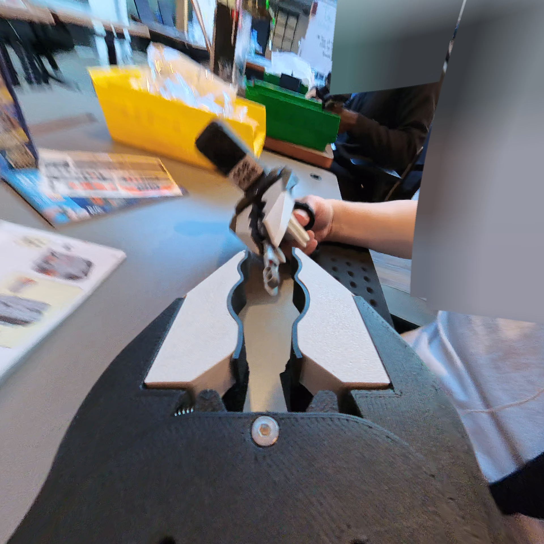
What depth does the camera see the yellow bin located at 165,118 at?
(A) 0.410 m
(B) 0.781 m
(A)
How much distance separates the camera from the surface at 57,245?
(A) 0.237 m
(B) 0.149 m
(A)
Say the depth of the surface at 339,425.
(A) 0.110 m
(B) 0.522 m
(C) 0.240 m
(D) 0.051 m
(D)
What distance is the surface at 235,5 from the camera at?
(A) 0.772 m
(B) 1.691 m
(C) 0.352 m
(A)
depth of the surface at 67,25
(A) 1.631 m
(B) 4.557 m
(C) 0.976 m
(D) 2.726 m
(A)
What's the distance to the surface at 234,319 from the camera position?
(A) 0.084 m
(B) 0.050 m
(A)
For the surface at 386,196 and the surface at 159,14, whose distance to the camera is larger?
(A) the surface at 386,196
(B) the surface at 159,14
(B)
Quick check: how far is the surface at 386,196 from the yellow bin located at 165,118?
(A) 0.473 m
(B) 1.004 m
(B)
